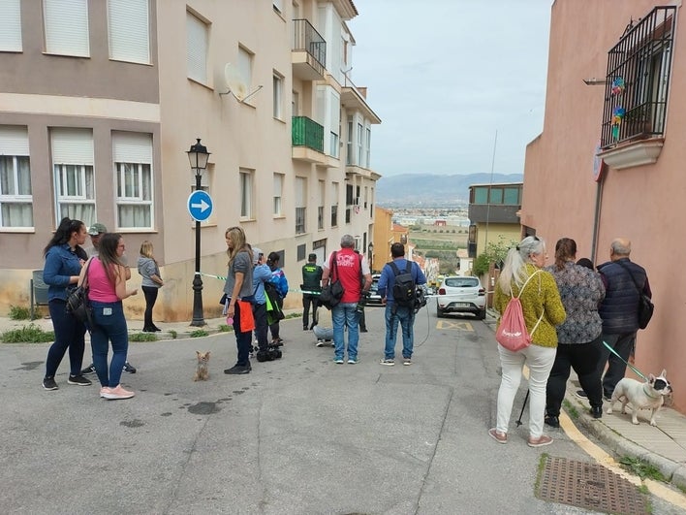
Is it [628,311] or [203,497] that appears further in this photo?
[628,311]

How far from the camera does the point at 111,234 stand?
521 cm

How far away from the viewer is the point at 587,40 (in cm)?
984

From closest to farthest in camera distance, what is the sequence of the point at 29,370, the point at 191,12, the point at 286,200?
the point at 29,370 → the point at 191,12 → the point at 286,200

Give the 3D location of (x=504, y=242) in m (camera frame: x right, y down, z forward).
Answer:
(11.48, -1.03, 34.80)

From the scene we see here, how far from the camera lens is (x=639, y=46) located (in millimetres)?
6809

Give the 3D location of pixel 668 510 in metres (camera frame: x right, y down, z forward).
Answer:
(2.27, 1.76, 3.39)

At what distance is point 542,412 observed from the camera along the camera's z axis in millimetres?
4328

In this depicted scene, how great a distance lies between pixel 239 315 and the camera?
20.8ft

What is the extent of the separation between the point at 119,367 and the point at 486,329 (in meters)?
11.6

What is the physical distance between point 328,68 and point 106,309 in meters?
19.1

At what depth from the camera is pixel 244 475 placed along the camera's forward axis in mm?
3713

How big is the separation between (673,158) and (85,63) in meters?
10.3

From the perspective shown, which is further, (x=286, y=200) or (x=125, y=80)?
(x=286, y=200)

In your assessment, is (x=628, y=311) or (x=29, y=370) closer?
(x=628, y=311)

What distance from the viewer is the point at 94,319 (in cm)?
512

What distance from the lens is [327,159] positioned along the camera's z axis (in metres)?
21.2

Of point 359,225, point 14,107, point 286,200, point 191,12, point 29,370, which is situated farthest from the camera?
point 359,225

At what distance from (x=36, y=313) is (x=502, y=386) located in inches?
378

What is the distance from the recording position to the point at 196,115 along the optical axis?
11.8m

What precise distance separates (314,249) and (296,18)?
31.2 ft

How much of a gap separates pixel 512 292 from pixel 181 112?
932 centimetres

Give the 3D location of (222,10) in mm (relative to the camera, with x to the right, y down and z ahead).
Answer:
(-3128, -6414, 12831)
